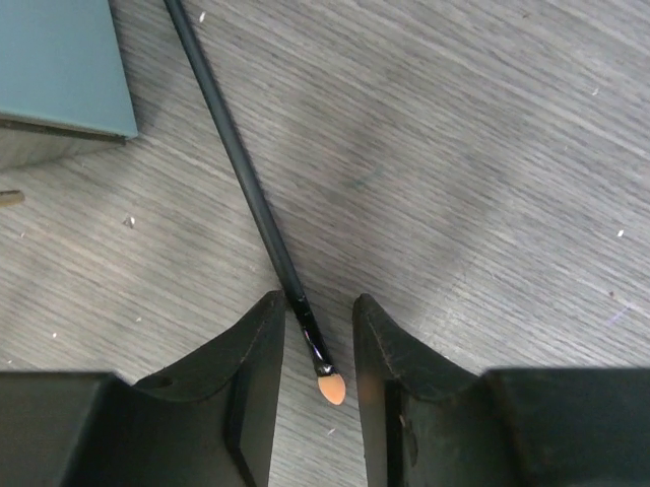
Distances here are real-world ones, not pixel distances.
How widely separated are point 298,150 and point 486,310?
8.3 cm

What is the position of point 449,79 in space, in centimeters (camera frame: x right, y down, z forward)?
(3.9, -5.2, 13.9)

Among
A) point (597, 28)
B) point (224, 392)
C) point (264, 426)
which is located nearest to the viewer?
point (224, 392)

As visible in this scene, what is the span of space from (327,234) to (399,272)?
0.027m

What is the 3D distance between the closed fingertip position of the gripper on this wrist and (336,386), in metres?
0.032

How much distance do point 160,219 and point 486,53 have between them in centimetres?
11.9

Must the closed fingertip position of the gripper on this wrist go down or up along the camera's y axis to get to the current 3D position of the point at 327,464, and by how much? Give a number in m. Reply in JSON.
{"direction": "down", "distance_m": 0.062}

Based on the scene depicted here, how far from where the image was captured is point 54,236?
15.3cm

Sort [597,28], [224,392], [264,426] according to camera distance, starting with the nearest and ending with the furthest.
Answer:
1. [224,392]
2. [264,426]
3. [597,28]

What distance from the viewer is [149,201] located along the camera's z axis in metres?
0.150

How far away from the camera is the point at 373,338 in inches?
3.99

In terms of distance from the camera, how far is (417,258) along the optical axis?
0.484 feet

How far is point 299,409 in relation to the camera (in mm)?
158

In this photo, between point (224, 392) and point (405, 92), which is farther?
point (405, 92)

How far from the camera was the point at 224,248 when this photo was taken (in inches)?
5.93

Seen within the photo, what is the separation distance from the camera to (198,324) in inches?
6.11

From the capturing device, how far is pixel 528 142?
140mm

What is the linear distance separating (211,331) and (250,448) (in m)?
0.082

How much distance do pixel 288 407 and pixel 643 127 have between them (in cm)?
15.0

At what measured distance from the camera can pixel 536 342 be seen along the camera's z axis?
0.491 feet

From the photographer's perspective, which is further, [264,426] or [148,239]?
[148,239]

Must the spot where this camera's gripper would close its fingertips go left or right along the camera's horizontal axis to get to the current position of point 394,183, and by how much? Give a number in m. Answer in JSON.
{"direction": "right", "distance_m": 0.026}

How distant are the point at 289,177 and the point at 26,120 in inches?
2.90

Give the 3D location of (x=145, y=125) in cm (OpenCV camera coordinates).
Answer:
(-6.0, -3.9, 14.6)

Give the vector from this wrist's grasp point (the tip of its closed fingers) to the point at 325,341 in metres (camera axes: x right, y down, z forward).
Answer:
(0.003, 0.014, 0.005)

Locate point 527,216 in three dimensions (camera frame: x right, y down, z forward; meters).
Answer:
(0.066, -0.009, 0.144)
